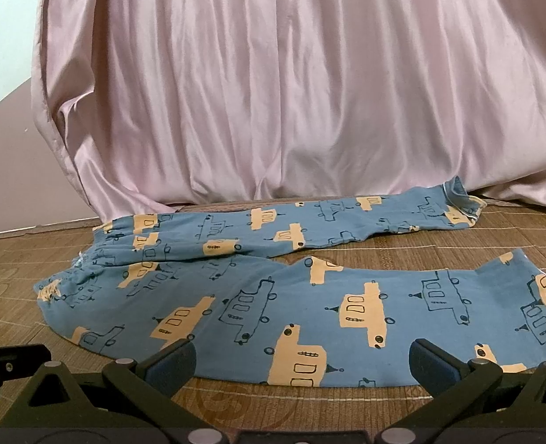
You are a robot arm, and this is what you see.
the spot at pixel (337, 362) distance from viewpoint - 223 mm
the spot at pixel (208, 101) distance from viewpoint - 613 mm
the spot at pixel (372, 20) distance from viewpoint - 466 mm
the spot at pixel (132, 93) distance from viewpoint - 594 mm
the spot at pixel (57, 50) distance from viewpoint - 462 mm
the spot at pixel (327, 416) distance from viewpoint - 178 mm
